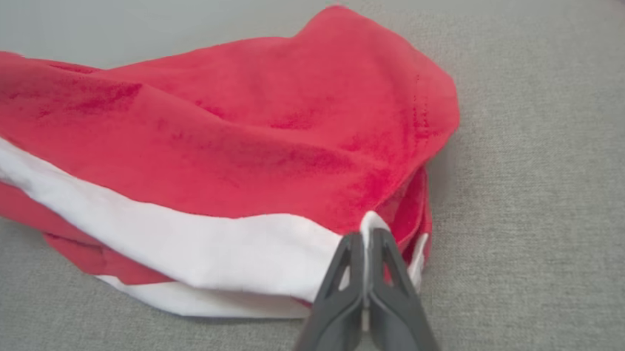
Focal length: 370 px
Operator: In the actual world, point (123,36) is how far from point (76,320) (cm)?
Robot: 85.4 cm
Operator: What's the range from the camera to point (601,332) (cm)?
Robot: 9.5 cm
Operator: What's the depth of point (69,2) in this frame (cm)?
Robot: 86.3 cm
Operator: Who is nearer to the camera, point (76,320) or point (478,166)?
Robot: Point (478,166)
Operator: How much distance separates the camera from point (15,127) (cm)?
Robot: 21.0 cm
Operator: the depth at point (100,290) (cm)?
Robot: 18.8 cm
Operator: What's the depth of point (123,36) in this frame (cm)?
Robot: 88.9 cm
